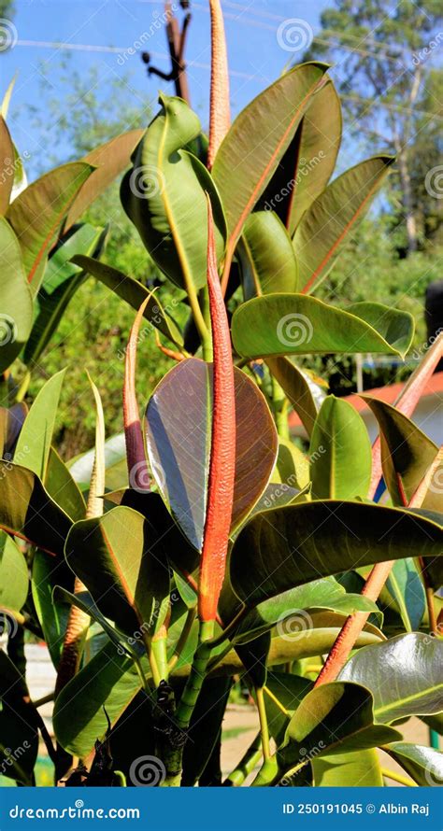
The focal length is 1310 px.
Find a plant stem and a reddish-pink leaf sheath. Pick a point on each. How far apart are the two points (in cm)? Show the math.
Plant stem: pixel (188, 706), depth ~ 80.0 cm
Reddish-pink leaf sheath: pixel (217, 446), depth ~ 76.7 cm
Gap in the image plane ~ 16.1 cm
Depth gap = 80.0 - 76.7 = 3.3 cm
Total distance = sqrt(gap in the image plane**2 + depth gap**2) = sqrt(16.1**2 + 3.3**2) = 16.4 cm
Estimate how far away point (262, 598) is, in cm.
79.3
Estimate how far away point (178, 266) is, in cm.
108.6
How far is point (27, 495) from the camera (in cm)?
88.8
